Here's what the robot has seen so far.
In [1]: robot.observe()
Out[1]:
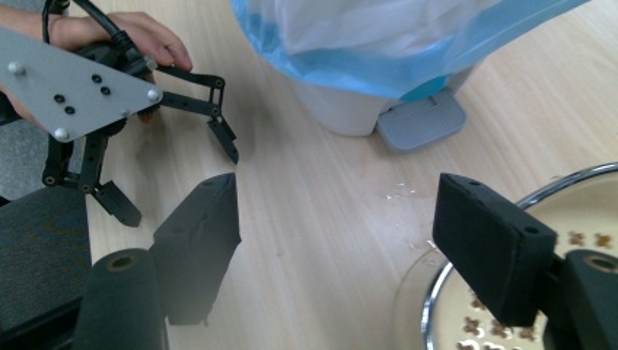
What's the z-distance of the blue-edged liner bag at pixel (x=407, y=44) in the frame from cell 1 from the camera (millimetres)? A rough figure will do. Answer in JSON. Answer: {"result_mm": 118}
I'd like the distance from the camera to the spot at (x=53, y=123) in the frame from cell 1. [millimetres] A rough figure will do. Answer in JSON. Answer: {"result_mm": 172}
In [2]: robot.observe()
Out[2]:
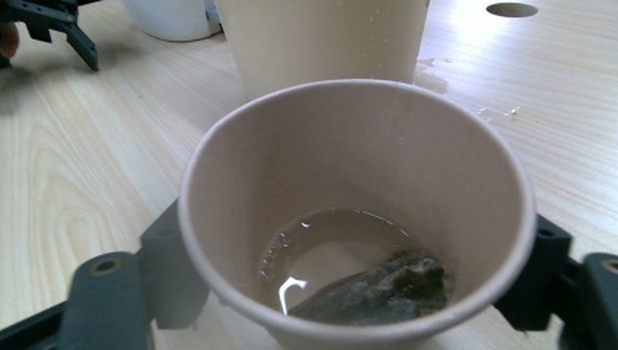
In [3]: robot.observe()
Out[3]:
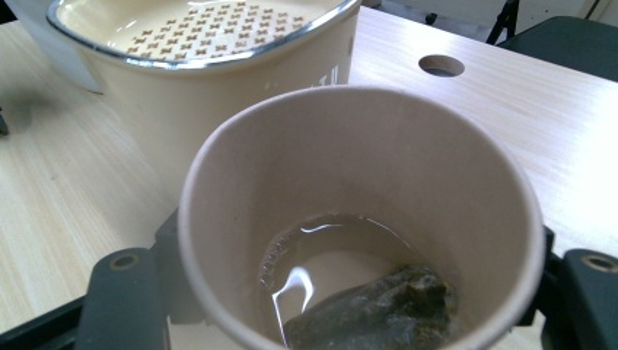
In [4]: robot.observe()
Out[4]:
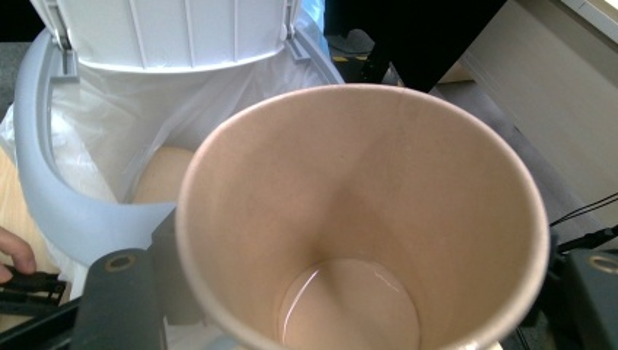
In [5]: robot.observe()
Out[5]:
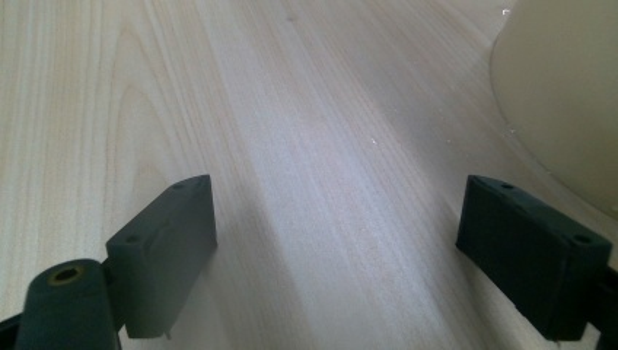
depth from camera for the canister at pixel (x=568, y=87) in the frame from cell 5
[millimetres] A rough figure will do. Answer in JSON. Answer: {"result_mm": 97}
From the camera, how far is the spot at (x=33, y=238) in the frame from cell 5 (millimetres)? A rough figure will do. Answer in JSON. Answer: {"result_mm": 103}
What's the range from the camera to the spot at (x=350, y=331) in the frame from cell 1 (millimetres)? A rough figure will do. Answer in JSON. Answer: {"result_mm": 231}
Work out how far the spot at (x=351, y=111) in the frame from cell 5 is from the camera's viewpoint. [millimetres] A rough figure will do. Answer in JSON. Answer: {"result_mm": 128}
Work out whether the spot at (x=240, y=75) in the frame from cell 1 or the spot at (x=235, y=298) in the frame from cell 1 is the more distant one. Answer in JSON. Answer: {"result": "spot at (x=240, y=75) in the frame from cell 1"}
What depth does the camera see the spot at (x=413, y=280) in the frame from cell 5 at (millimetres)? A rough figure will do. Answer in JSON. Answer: {"result_mm": 96}
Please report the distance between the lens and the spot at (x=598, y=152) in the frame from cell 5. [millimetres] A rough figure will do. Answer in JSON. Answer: {"result_mm": 97}
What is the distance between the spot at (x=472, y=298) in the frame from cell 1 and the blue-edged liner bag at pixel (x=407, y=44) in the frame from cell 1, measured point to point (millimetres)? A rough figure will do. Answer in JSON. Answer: {"result_mm": 113}
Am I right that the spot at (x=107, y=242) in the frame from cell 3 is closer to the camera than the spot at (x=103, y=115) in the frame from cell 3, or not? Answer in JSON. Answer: {"result": true}
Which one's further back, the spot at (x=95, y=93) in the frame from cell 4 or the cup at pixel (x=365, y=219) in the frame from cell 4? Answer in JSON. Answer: {"result": "spot at (x=95, y=93) in the frame from cell 4"}
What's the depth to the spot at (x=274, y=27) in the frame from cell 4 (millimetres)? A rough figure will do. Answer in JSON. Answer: {"result_mm": 245}
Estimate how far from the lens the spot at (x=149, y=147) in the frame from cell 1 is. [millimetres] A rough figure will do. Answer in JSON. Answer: {"result_mm": 296}
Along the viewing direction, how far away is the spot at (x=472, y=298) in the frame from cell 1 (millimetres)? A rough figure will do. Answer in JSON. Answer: {"result_mm": 141}
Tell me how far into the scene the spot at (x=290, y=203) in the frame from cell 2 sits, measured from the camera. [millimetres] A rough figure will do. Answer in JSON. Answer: {"result_mm": 133}
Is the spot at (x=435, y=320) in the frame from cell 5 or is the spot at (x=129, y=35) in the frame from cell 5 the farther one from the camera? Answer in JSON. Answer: {"result": "spot at (x=129, y=35) in the frame from cell 5"}
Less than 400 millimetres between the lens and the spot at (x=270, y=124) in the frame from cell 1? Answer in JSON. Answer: {"result": true}
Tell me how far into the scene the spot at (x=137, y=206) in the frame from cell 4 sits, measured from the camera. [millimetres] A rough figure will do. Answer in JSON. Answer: {"result_mm": 140}
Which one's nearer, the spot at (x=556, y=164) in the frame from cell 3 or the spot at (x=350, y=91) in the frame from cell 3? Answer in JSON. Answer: {"result": "spot at (x=350, y=91) in the frame from cell 3"}
